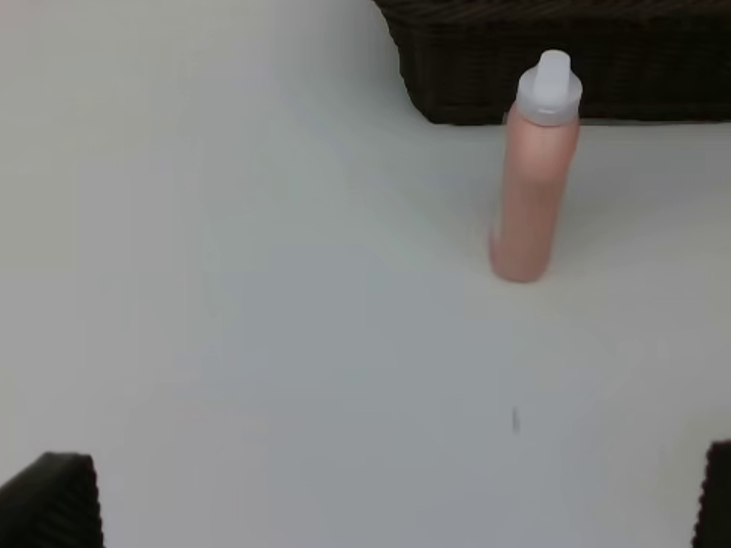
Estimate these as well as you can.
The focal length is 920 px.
The dark brown basket located at (x=624, y=58) sits 0.491 m from the camera.
The pink bottle located at (x=538, y=170) sits 0.405 m from the camera.
Pixel (x=270, y=127) sits 0.542 m from the camera.
Pixel (x=374, y=211) sits 0.499 m from the camera.
